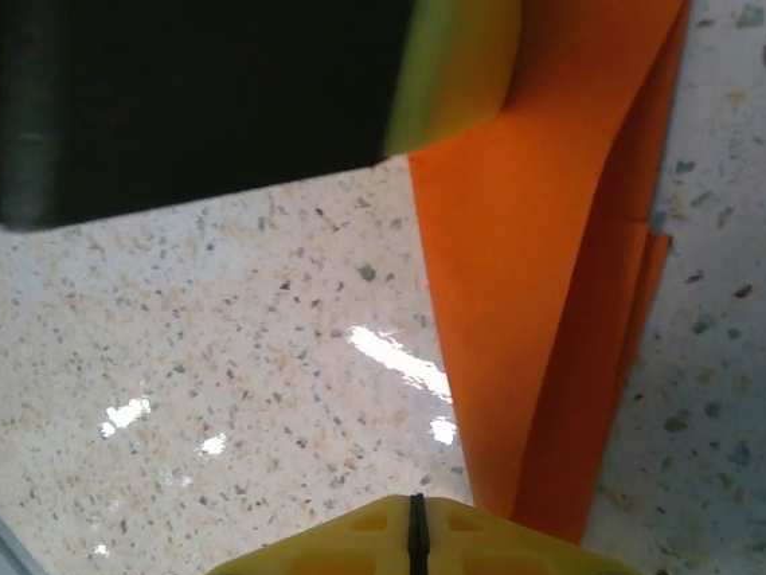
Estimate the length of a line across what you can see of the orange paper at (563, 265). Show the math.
Actual size ≈ 4.0 cm
Opposite edges: (426, 255), (659, 273)
Size in pixels = √((659 - 426)² + (273 - 255)²) = 234 px
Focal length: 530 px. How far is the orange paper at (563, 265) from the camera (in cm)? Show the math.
Distance = focal length · actual size / size in pixels = 530 · 4.0 / 234 = 9.1 cm
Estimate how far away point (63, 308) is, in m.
0.172
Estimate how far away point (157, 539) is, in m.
0.169
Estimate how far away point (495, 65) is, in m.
0.072
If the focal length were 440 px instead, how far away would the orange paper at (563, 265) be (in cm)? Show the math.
Distance = focal length · actual size / size in pixels = 440 · 4.0 / 234 = 7.5 cm
